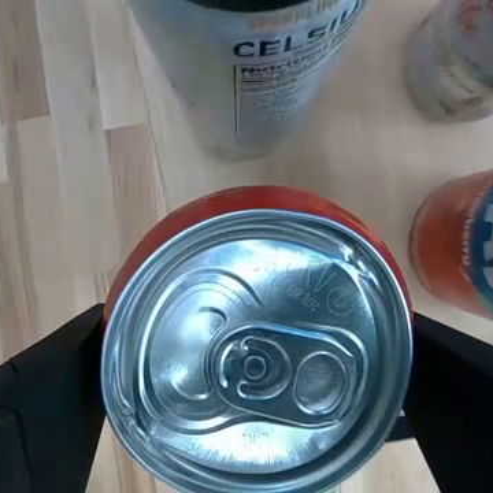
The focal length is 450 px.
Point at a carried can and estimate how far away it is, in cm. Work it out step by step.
Location: (259, 344)
Opposite edges: (104, 339), (411, 339)
Span in pixels = 411 - 104 = 307 px
Real span ~ 5.7 cm
Distance from the camera = focal length * real span / span in pixels = 450 * 5.7 / 307 = 8.4 cm
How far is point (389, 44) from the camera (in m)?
0.218
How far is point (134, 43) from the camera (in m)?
0.370
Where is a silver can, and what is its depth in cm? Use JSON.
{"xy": [244, 49], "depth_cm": 8.3}
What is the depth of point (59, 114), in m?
0.374
